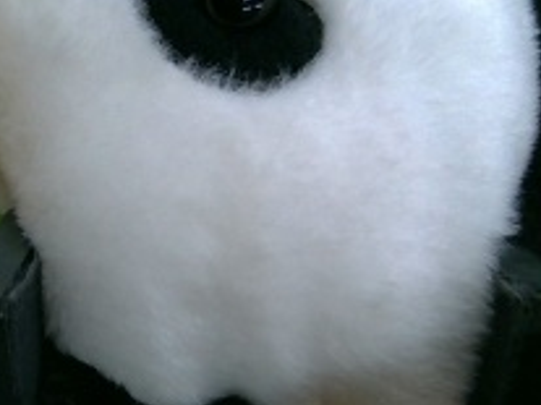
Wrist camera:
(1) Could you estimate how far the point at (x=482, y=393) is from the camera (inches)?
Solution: ~3.2 in
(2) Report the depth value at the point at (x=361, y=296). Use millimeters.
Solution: ~73 mm
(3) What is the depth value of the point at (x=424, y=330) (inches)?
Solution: ~3.0 in
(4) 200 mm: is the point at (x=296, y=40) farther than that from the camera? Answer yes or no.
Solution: no
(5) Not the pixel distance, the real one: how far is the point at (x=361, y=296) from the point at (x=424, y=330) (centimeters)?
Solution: ~1.1 cm
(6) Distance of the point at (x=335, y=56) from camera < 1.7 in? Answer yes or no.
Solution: no
